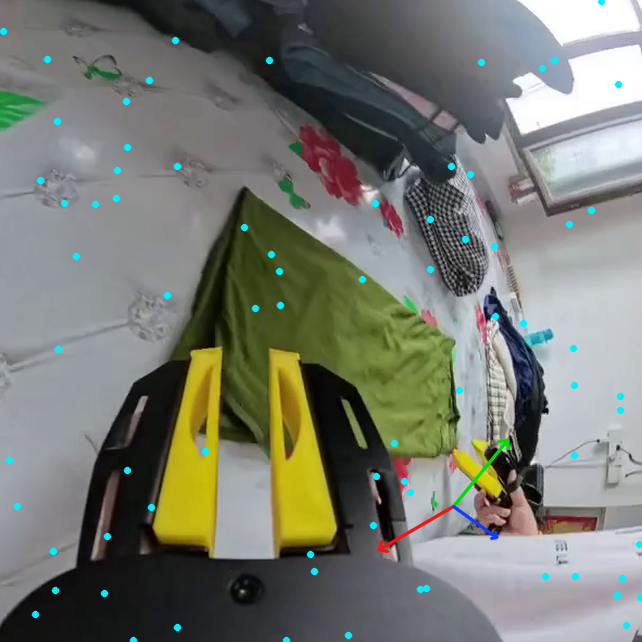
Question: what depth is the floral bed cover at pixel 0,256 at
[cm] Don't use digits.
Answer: Twelve centimetres

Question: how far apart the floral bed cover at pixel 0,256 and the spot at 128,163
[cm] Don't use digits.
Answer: Thirteen centimetres

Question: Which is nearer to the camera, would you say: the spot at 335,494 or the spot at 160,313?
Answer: The spot at 335,494

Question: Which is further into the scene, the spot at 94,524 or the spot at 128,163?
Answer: The spot at 128,163

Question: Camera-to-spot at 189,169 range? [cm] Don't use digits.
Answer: Twenty-four centimetres

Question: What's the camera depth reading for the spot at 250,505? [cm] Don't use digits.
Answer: Twenty-one centimetres

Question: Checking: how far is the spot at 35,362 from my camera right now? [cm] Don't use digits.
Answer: Twelve centimetres

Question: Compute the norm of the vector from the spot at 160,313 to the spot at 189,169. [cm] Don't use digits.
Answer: Fourteen centimetres

